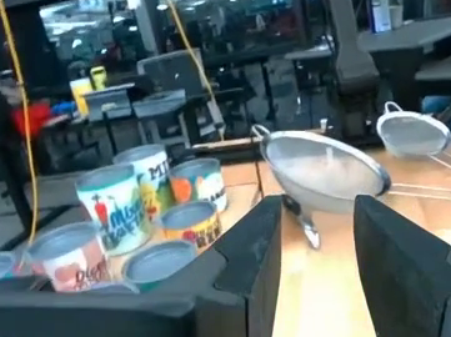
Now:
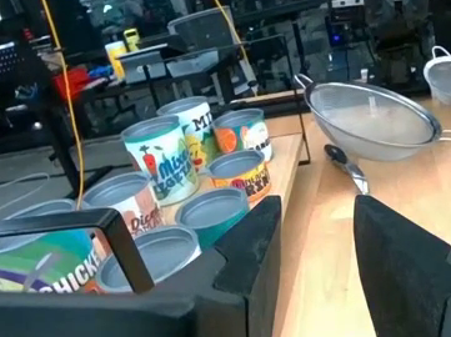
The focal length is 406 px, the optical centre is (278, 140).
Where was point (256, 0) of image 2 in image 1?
[228, 42]
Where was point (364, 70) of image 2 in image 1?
[323, 120]
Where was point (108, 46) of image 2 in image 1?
[73, 83]
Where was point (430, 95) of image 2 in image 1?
[383, 148]
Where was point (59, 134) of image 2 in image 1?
[14, 169]
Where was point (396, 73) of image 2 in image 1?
[352, 125]
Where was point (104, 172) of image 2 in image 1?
[60, 212]
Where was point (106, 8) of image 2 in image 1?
[76, 42]
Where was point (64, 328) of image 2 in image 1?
on the gripper
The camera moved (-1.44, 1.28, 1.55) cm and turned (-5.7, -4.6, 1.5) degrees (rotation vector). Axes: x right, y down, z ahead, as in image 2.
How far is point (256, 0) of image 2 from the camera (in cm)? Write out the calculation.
In image 1: (228, 42)
Lens distortion: small
Without the rotation = (228, 42) rotated by (5.7, 4.6, -1.5) degrees = (257, 0)
Shift in x = 257 - 256 = 1 px, too small to triangulate
Depth by eye ~ 334.4 cm
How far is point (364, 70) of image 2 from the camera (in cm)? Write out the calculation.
In image 1: (323, 120)
Lens distortion: small
Without the rotation = (323, 120) rotated by (5.7, 4.6, -1.5) degrees = (356, 77)
Shift in x = 356 - 364 = -8 px, too small to triangulate
Depth by eye ~ 80.1 cm
